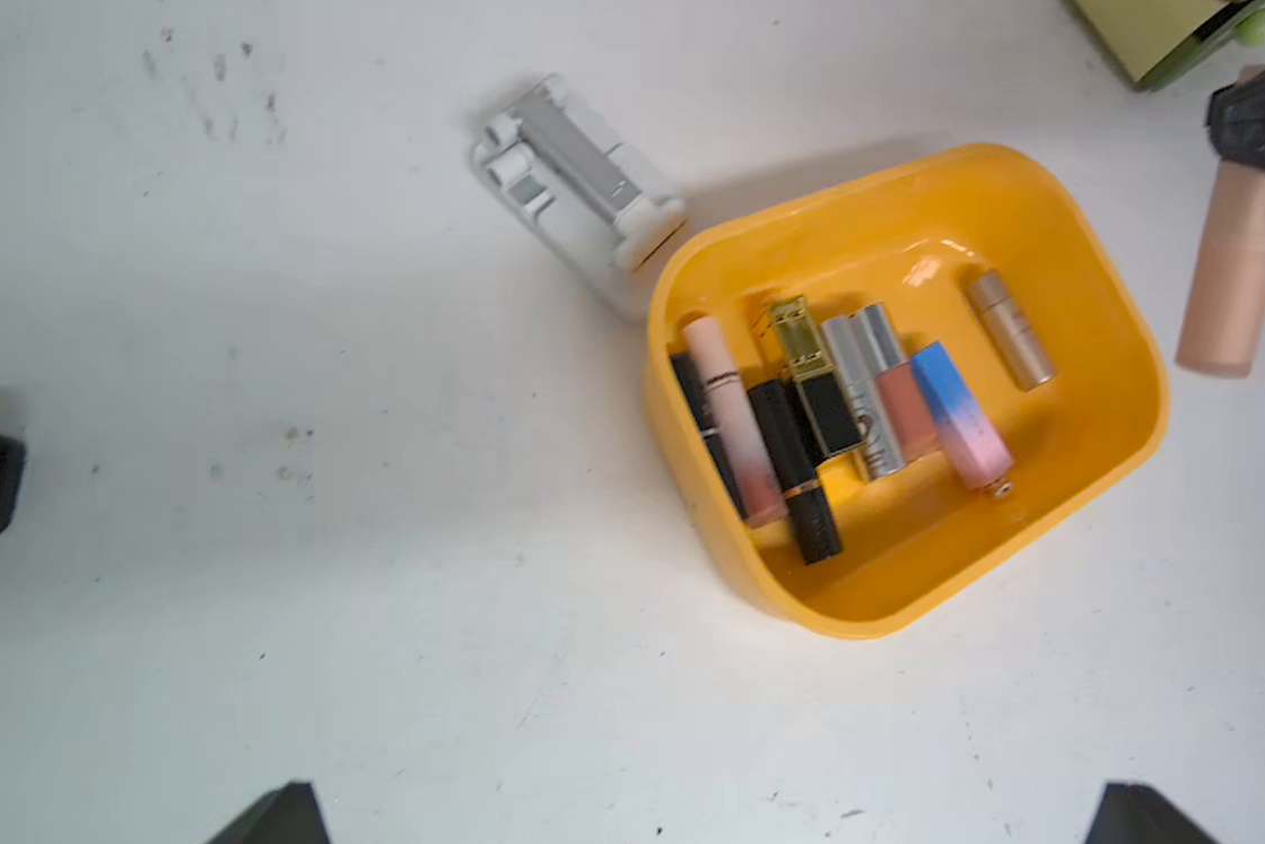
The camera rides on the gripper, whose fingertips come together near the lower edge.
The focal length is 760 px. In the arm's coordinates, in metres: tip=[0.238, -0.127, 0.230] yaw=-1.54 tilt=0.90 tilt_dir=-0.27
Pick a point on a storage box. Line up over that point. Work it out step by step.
Storage box: pixel (888, 238)
Where the gripper would land: (536, 756)
Offset right in the image ≈ 0.162 m
Offset up in the image ≈ 0.236 m
Image right, in the arm's axes = (cos(yaw), sin(yaw)) = (cos(-1.54), sin(-1.54)) = (0.031, -1.000)
Image up, in the arm's axes = (-sin(yaw), cos(yaw)) = (1.000, 0.031)
Move = offset right × image right + offset up × image up = 0.162 × (0.031, -1.000) + 0.236 × (1.000, 0.031) = (0.241, -0.155) m
New position = tip + move = (0.238, -0.127) + (0.241, -0.155) = (0.479, -0.282) m
Length of the move = √(0.241² + (-0.155)²) = 0.287 m
Lined up before the move (within 0.02 m)? 0.287 ≥ 0.02, so no
